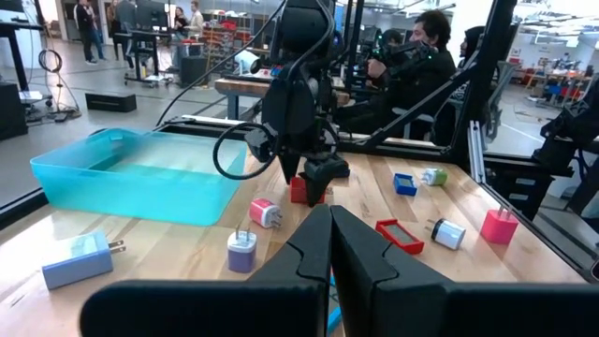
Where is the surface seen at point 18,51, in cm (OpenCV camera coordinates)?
(-317.3, -134.0, 337.0)

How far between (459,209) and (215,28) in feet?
12.90

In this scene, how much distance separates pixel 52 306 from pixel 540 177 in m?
0.97

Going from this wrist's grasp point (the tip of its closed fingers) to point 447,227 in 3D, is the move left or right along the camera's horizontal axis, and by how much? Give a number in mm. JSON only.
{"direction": "right", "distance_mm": 193}

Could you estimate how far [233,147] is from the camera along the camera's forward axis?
22.45 inches

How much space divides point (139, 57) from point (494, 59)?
463.6cm

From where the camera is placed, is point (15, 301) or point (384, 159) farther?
point (384, 159)

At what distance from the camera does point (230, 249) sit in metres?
0.34

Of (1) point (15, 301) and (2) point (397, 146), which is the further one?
(2) point (397, 146)

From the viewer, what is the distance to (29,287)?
30.5 cm

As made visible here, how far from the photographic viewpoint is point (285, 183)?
0.57 metres

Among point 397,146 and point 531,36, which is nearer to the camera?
point 397,146

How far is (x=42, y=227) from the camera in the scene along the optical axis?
392 millimetres

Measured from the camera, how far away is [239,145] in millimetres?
565

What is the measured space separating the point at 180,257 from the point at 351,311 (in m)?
0.33

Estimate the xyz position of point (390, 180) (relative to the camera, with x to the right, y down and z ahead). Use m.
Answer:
(0.181, 0.018, 0.612)

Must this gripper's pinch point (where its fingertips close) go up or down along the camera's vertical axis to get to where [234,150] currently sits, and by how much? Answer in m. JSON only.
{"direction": "up", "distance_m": 0.059}

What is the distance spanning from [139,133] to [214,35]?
12.006 ft

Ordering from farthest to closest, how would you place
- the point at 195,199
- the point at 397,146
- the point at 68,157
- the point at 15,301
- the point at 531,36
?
the point at 531,36, the point at 397,146, the point at 68,157, the point at 195,199, the point at 15,301

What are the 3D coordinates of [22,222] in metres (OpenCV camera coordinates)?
(-0.368, 0.067, 0.396)

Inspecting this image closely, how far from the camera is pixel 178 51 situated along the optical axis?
13.077 ft

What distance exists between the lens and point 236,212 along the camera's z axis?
46.4 cm

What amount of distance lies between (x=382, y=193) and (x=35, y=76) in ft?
16.09

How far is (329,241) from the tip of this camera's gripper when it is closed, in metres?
0.03

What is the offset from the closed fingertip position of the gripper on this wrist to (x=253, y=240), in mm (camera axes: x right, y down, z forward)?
(-65, 60, 239)

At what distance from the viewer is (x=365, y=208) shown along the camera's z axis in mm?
504

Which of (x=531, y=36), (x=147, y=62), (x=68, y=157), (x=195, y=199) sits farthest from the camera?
(x=147, y=62)
